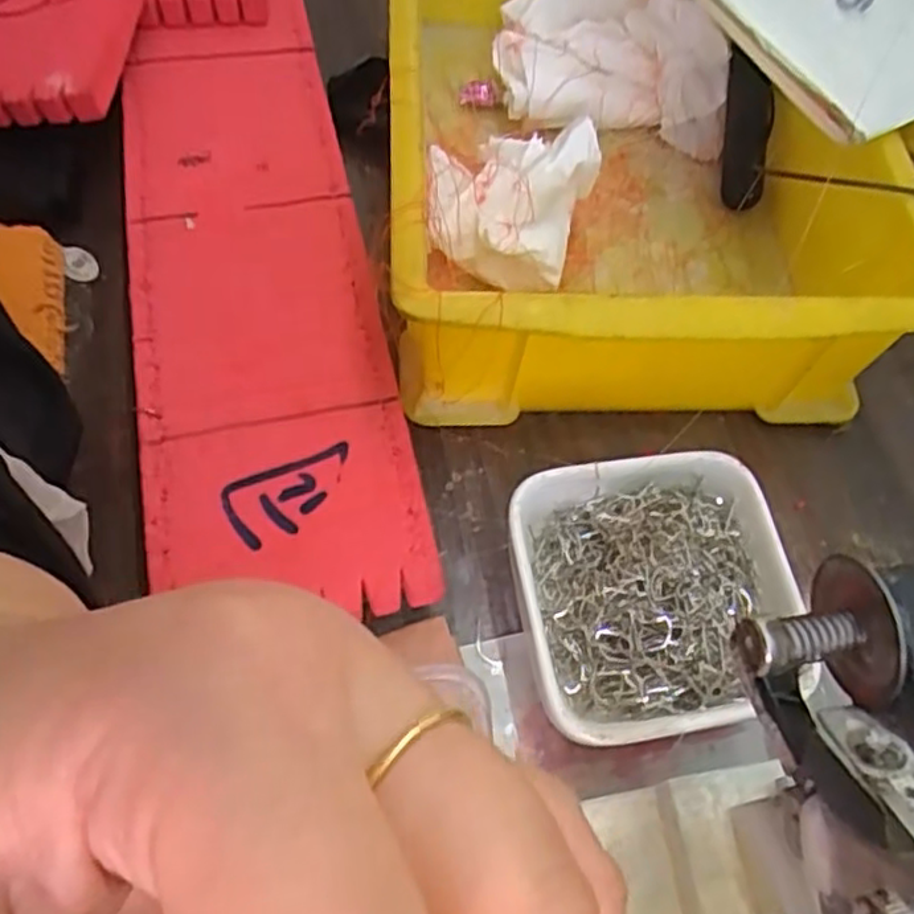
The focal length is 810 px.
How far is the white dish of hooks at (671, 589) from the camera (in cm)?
25.0
